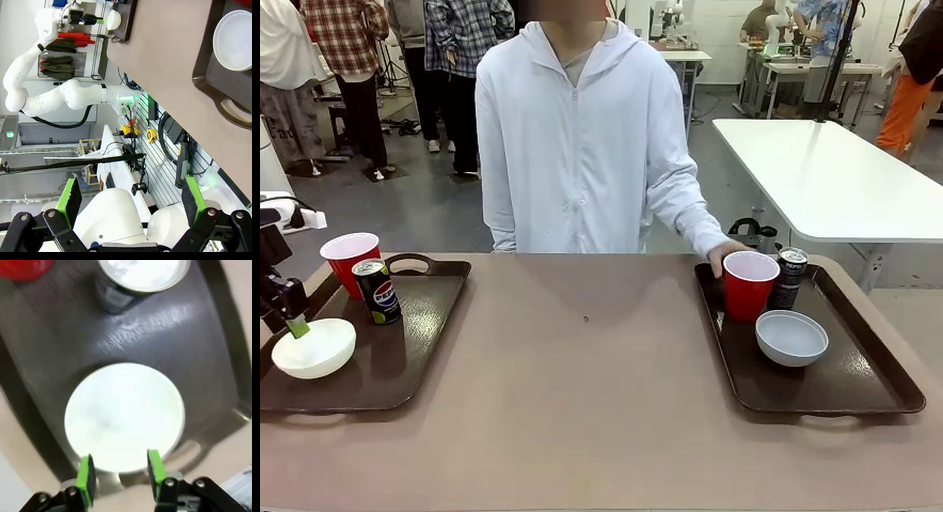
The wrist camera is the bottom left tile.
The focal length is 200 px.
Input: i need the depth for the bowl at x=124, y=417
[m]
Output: Roughly 0.183 m from the viewpoint.
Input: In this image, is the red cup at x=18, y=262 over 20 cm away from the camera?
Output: No.
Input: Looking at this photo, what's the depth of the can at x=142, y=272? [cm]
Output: Maybe 9.6 cm.
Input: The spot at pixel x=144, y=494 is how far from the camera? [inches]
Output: Its depth is about 11.1 in.
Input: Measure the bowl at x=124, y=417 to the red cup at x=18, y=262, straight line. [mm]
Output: Around 158 mm.
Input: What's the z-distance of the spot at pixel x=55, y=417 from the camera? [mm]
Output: 225 mm or so.
